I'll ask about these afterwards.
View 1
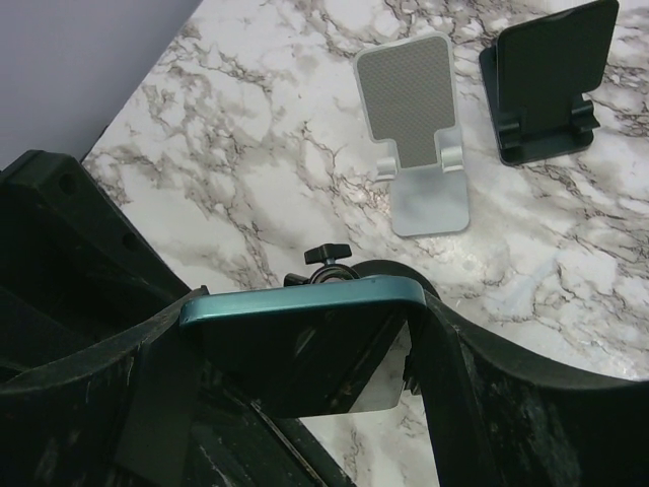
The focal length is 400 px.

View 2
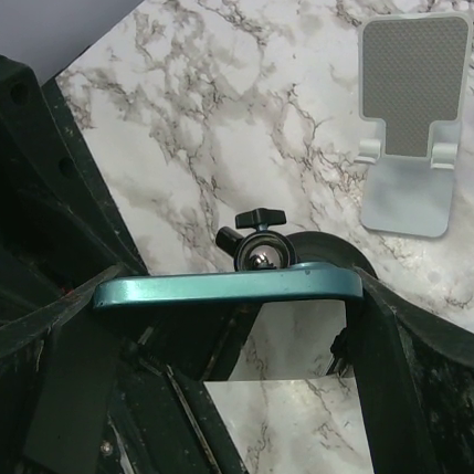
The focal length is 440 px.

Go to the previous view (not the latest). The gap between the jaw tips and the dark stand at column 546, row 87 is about 24.9 centimeters.
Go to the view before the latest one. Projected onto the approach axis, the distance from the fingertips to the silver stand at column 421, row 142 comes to 16.8 centimeters.
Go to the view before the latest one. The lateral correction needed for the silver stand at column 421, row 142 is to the right.
